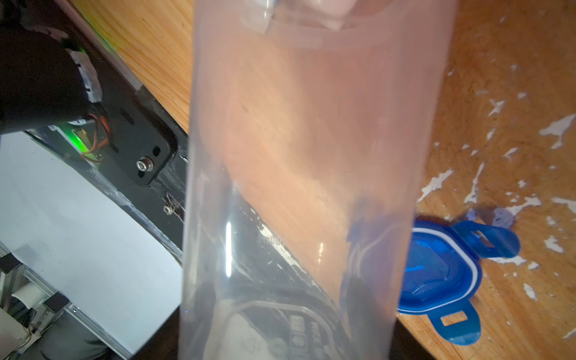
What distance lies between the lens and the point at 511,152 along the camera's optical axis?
116 mm

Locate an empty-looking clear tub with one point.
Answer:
[305, 187]

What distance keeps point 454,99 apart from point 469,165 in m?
0.041

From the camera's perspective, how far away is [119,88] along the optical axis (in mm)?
166

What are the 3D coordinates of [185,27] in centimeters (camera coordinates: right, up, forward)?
(-6.5, 9.5, 13.7)

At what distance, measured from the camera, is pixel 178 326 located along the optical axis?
0.067m

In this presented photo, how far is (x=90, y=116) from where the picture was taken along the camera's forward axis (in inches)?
6.93

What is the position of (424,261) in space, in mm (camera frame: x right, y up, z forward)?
(112, -63, 158)

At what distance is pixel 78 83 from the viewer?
0.156m

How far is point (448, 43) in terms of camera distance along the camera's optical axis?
10.5 centimetres

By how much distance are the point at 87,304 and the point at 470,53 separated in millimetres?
630

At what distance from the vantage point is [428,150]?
12.7 centimetres

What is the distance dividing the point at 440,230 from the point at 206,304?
156mm

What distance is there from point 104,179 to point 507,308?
1.272 ft

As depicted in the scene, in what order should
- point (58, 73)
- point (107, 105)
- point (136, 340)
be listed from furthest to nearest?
point (136, 340) → point (107, 105) → point (58, 73)

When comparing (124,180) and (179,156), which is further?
(124,180)

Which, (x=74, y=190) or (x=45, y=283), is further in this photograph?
(x=45, y=283)

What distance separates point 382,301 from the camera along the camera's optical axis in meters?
0.165
